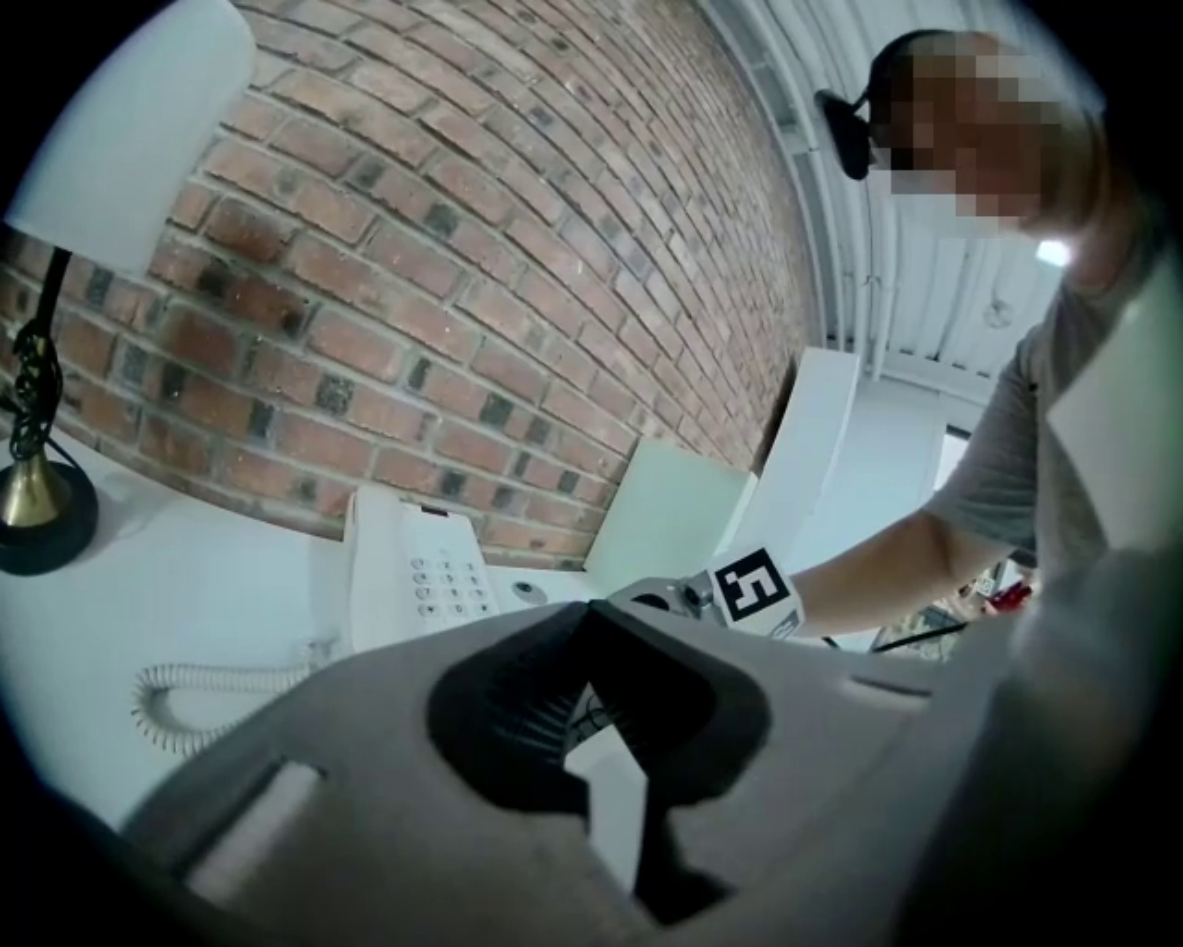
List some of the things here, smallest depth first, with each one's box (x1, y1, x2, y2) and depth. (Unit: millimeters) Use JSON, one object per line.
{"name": "white corded telephone", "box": [131, 485, 499, 756], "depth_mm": 244}
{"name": "pale green board", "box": [586, 438, 756, 596], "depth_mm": 505}

